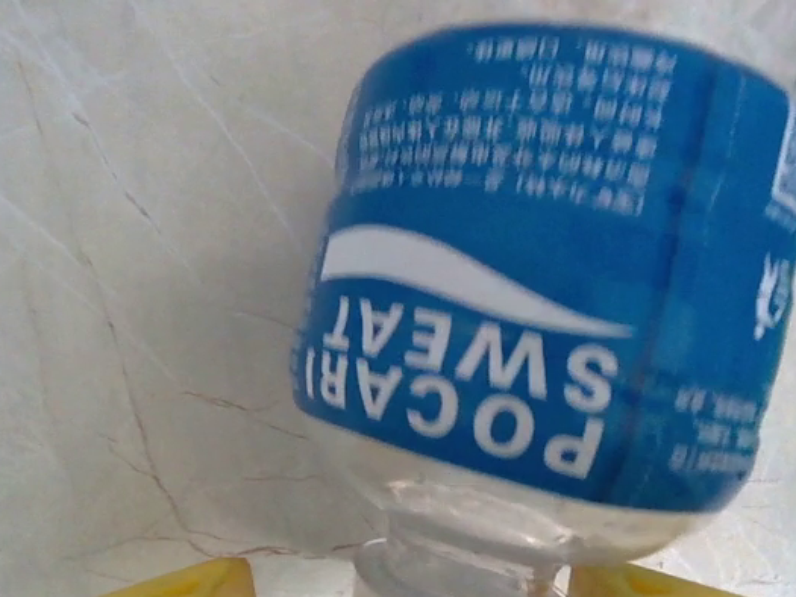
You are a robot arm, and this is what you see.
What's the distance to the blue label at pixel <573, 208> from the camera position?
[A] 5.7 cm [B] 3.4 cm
[A] 5.7 cm
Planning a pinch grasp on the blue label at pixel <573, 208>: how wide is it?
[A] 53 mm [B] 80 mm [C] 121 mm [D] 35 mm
[A] 53 mm
